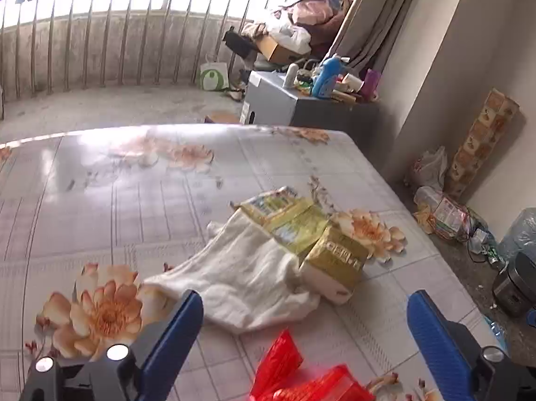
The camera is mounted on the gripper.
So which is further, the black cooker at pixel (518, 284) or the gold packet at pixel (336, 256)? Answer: The black cooker.
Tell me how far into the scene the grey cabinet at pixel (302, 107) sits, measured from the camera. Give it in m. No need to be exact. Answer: 1.03 m.
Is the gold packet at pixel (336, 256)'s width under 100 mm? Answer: Yes.
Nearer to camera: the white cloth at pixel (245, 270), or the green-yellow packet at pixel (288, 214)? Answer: The white cloth.
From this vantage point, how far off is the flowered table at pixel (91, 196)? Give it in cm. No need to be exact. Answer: 27 cm.
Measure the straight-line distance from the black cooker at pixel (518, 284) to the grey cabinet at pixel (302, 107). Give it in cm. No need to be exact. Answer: 118 cm.
